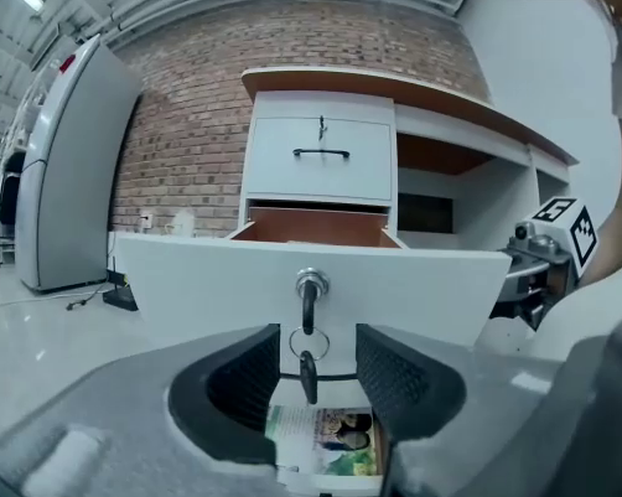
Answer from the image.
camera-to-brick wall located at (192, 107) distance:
91 centimeters
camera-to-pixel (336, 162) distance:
36 centimeters
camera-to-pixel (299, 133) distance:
36 centimeters
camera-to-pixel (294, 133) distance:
36 centimeters
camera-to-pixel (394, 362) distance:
8 centimeters
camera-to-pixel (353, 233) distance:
38 centimeters
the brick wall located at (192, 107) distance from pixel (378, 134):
125 centimeters
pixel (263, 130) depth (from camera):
36 centimeters
